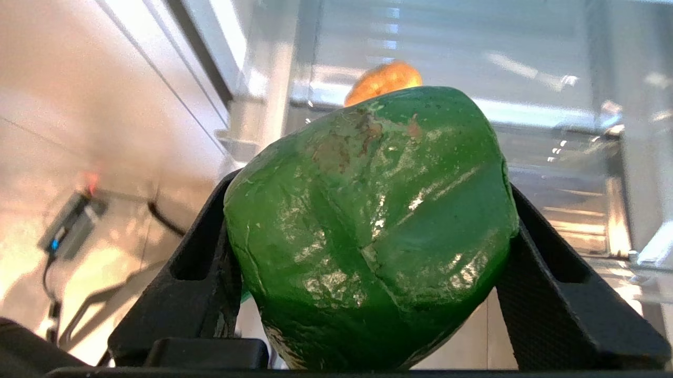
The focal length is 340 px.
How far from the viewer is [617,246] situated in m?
0.419

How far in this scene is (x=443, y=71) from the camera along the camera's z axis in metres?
0.455

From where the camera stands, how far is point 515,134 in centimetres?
46.2

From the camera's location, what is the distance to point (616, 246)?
41.9 cm

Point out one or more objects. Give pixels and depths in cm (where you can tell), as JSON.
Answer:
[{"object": "tan potato", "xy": [383, 82], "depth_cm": 36.5}, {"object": "glossy green bell pepper", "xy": [370, 226]}]
